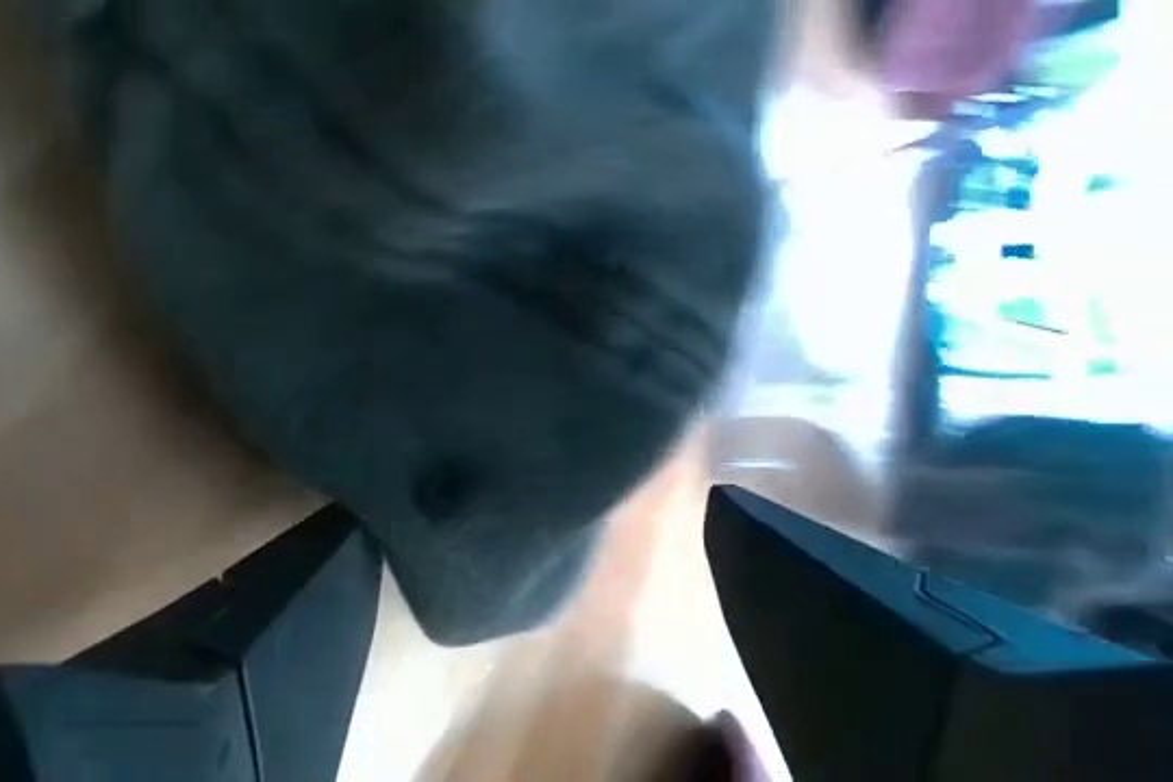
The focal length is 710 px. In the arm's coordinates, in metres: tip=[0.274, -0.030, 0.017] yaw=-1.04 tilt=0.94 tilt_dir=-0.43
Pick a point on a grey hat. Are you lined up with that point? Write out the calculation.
Grey hat: at (437, 183)
Going straight down, the gripper lands at: (560, 514)
Gap right in the picture ≈ -0.038 m
Gap up in the picture ≈ 0.038 m
Picture right, in the arm's axes = (cos(yaw), sin(yaw)) = (cos(-1.04), sin(-1.04)) = (0.506, -0.862)
Picture up, in the arm's axes = (-sin(yaw), cos(yaw)) = (0.862, 0.506)
Move = gap right · picture right + gap up · picture up = -0.038 · (0.506, -0.862) + 0.038 · (0.862, 0.506) = (0.014, 0.052) m
Goal = tip + move = (0.274, -0.030) + (0.014, 0.052) = (0.288, 0.022) m
Length of the move = √(0.014² + 0.052²) = 0.054 m
Lined up (within 0.02 m)? 0.054 ≥ 0.02, so no
